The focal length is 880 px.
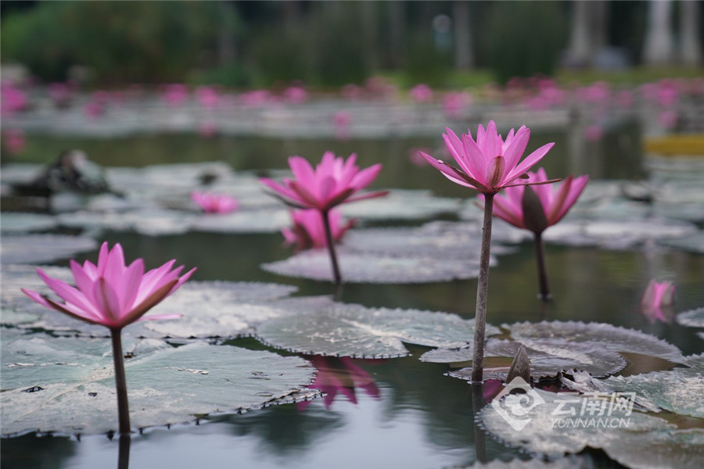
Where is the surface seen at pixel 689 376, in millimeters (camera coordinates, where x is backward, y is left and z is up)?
(-1501, -578, -243)

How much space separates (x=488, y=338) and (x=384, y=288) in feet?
2.07

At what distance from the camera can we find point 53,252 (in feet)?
9.25

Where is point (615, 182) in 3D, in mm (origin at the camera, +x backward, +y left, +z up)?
(-4902, -1473, 291)

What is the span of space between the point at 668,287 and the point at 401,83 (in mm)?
12936

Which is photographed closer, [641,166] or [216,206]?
[216,206]

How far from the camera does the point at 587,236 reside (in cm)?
315

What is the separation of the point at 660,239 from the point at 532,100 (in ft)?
24.1

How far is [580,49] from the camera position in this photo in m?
19.8

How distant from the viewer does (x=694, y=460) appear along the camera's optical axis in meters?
1.15

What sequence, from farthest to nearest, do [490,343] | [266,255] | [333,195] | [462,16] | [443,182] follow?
[462,16]
[443,182]
[266,255]
[333,195]
[490,343]

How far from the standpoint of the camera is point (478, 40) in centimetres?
2191

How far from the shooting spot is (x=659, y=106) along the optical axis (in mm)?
13242

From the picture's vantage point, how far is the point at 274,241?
3.24 m

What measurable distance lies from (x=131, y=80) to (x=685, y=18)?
39.3 ft

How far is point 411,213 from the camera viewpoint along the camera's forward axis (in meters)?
3.76

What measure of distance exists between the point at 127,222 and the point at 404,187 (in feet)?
5.90

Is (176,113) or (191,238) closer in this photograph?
(191,238)

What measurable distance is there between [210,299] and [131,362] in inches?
22.1

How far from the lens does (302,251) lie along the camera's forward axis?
2.91 m

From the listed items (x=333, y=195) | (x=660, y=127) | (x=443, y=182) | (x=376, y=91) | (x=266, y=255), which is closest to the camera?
(x=333, y=195)

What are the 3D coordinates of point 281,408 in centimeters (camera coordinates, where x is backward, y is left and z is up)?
(-145, 12, -29)

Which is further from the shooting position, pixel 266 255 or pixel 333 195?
pixel 266 255
